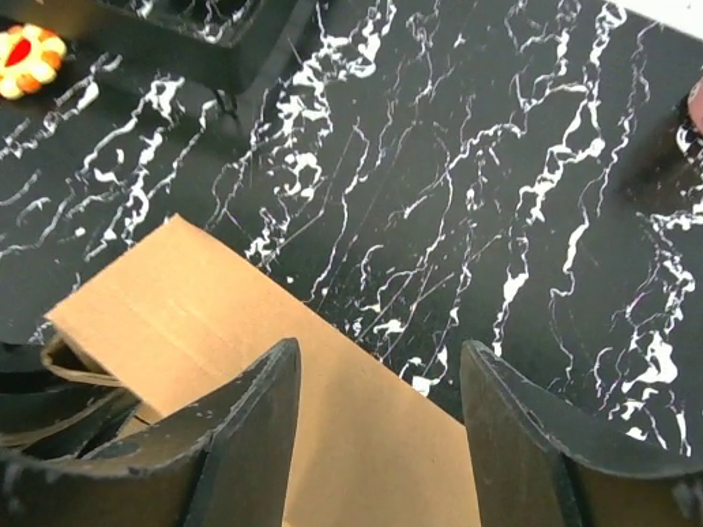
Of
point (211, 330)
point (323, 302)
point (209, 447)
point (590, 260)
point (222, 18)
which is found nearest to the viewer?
point (209, 447)

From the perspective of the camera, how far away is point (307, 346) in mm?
185

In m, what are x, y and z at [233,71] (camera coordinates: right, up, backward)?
(-0.085, 0.139, -0.396)

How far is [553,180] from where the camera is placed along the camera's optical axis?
0.442 meters

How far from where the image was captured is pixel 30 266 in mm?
383

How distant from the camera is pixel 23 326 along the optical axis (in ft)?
1.201

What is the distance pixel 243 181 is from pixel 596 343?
0.970ft

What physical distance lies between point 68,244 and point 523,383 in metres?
0.371

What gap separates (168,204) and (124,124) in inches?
3.20

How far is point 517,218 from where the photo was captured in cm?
42.5

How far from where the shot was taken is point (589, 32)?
20.20 inches

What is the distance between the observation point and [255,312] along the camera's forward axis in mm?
187

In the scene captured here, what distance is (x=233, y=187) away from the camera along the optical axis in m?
0.418

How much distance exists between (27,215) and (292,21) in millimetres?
272

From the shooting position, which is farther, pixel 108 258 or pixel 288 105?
pixel 288 105

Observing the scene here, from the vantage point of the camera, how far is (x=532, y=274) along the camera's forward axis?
0.406 meters

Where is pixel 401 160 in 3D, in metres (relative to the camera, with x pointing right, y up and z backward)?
(0.041, 0.084, -0.438)

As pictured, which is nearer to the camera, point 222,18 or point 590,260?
point 590,260

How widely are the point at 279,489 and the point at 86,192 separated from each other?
355 mm

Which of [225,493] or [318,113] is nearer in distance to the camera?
[225,493]

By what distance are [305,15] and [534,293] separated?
319 millimetres

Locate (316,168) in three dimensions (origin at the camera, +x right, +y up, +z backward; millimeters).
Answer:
(-27, 75, -430)

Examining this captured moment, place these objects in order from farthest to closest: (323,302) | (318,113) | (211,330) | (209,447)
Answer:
(318,113)
(323,302)
(211,330)
(209,447)
